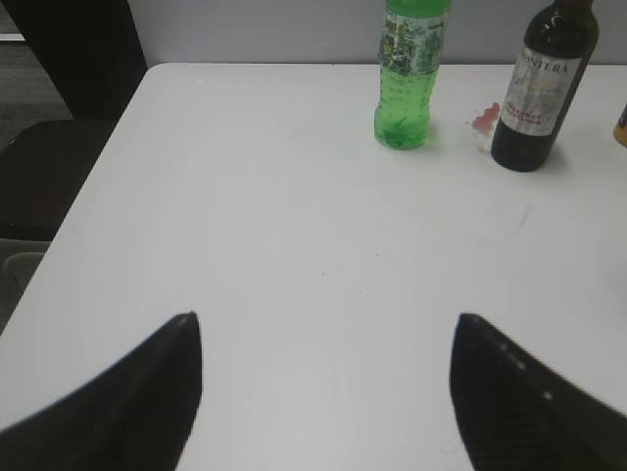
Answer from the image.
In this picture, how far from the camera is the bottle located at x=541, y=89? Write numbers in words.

forty-three centimetres

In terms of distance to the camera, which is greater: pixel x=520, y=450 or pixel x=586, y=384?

pixel x=586, y=384

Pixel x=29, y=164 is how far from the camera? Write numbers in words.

eighty-eight centimetres

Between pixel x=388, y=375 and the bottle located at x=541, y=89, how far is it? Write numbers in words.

twenty-eight centimetres

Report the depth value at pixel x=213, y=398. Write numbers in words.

thirty-four centimetres

